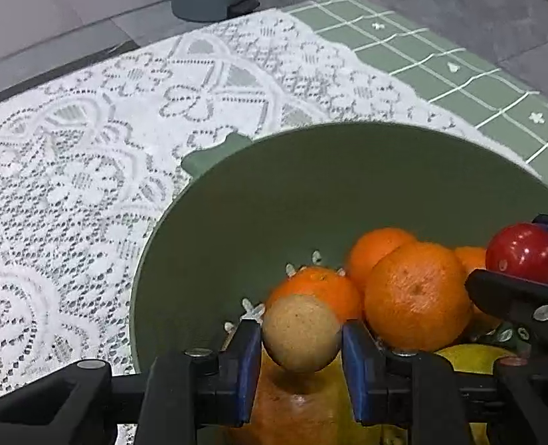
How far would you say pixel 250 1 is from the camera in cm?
138.3

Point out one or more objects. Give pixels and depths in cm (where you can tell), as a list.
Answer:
- green bowl (238, 223): 23.4 cm
- lace cloth (6, 203)

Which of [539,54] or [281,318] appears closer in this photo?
[281,318]

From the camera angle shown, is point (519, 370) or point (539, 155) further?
point (539, 155)

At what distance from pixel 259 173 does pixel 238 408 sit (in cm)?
14.2

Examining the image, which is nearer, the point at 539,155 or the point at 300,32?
the point at 539,155

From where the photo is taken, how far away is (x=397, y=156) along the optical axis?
0.806ft

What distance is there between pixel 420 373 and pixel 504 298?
0.079m

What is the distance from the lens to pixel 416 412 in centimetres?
7.9

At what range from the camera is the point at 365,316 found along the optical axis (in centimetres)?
22.0

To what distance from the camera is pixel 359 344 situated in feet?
0.402

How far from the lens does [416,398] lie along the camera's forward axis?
0.084 m

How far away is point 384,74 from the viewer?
422 millimetres

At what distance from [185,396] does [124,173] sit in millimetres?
269

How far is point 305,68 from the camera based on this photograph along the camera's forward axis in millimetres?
425

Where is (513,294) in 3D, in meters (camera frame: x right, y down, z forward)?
(0.079, 0.024, 0.150)

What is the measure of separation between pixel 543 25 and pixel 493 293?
1.789 m

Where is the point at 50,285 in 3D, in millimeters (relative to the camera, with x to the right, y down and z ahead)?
(-132, 37, 270)
